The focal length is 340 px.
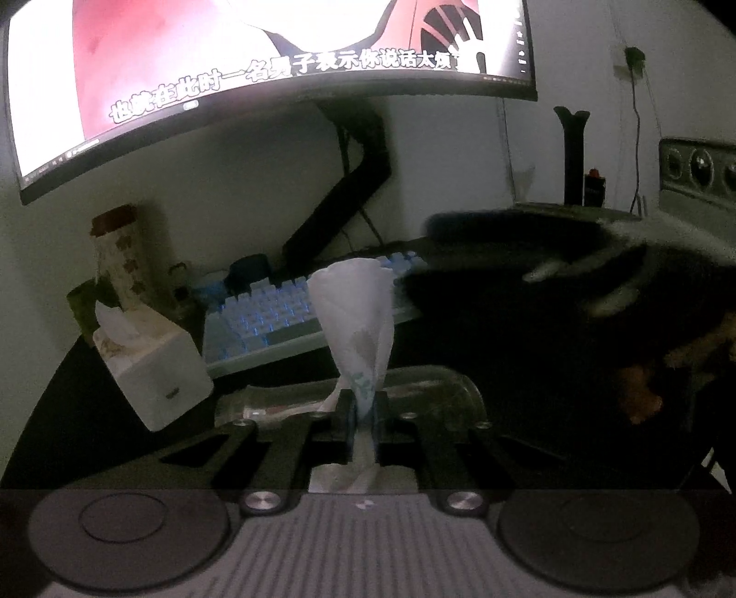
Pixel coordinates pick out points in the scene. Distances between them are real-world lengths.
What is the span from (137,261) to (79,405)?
0.235 meters

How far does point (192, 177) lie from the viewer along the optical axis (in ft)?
1.541

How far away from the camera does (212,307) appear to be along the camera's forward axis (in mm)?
421

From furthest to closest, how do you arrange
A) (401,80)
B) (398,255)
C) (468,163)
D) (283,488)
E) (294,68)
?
(468,163), (398,255), (401,80), (294,68), (283,488)

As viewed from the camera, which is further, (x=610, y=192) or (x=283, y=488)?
(x=610, y=192)

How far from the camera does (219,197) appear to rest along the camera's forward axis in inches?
19.67

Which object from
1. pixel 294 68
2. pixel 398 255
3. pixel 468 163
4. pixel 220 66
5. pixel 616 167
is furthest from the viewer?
pixel 616 167

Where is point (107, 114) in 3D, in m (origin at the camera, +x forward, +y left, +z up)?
(0.195, 0.220, 0.178)

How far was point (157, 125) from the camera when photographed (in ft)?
0.725

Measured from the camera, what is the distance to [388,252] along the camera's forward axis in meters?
0.592

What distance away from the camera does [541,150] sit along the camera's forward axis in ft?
2.135

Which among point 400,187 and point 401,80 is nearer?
point 401,80

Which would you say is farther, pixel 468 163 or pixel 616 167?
pixel 616 167

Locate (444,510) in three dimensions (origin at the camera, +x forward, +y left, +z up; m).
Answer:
(0.054, -0.015, -0.035)

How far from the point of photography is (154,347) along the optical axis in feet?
0.859

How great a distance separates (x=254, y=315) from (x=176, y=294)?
0.172m

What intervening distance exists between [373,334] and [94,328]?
52.5 centimetres

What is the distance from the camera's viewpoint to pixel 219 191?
0.495 m

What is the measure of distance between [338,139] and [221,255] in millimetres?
277

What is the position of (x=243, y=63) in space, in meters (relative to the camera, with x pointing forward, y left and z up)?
(0.222, 0.102, 0.222)

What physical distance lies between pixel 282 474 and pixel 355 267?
0.099 meters

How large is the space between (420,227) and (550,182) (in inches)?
15.21

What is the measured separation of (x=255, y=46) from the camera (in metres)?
0.217
